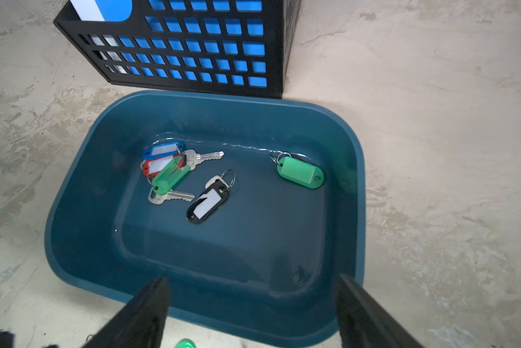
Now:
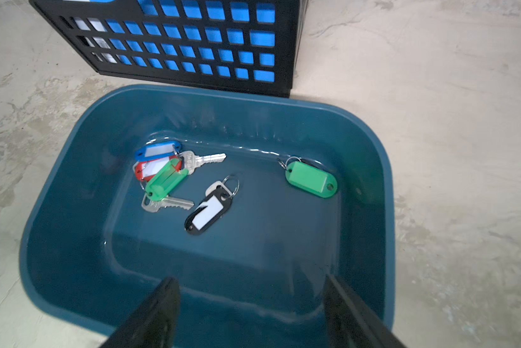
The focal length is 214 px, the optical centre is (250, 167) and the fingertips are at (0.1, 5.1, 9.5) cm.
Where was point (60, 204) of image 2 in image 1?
[76, 199]
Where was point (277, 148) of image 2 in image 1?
[270, 145]
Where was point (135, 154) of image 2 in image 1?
[142, 154]
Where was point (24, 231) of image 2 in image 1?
[47, 222]
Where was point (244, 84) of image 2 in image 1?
[240, 89]
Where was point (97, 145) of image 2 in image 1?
[109, 147]
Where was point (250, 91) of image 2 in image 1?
[245, 95]
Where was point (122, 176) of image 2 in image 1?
[131, 173]
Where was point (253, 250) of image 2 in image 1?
[249, 236]
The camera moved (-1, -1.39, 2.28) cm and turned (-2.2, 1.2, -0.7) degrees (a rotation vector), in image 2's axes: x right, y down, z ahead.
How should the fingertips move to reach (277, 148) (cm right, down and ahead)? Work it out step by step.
In image 1: (270, 145)
Lens distortion: small
With the camera's turn undone = (270, 145) rotated by (2.2, -1.2, 0.7) degrees = (266, 137)
Shift in x = 266 - 277 = -11 px
Pixels from centre = 266 - 250 = 16 px
Depth = (focal length · move right - pixels from centre · move ahead) / shift = (214 · (-1) - 16 · 2.28) / (-11) = (-214 - 36.48) / (-11) = -250.48 / (-11) = 22.8 cm
Right of the camera = (x - centre x) · depth / focal length = (277 - 250) · 22.8 / 214 = 2.9 cm
Down from the camera = (y - centre y) · depth / focal length = (148 - 167) · 22.8 / 214 = -2.0 cm
Offset = (right, down, depth) - fingertips = (2.9, -2.0, 22.8) - (0.1, 5.1, 9.5) = (2.8, -7.1, 13.3) cm
If I closed now, would that point be between the fingertips? no
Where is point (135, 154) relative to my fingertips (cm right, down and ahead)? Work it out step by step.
In image 1: (142, 154)
Lens distortion: small
With the camera's turn undone = (142, 154) rotated by (2.2, -1.2, 0.7) degrees = (136, 144)
Shift in y = 144 - 154 = -10 px
Pixels from centre = 144 - 167 = -23 px
Depth = (focal length · move down - pixels from centre · move ahead) / shift = (214 · (-1.39) - (-23) · 2.28) / (-10) = (-297.46 - (-52.44)) / (-10) = -245.02 / (-10) = 24.5 cm
Right of the camera = (x - centre x) · depth / focal length = (135 - 250) · 24.5 / 214 = -13.2 cm
Down from the camera = (y - centre y) · depth / focal length = (154 - 167) · 24.5 / 214 = -1.5 cm
Offset = (right, down, depth) - fingertips = (-13.2, -1.5, 24.5) - (0.1, 5.1, 9.5) = (-13.3, -6.6, 15.0) cm
If I closed now, would that point be between the fingertips? no
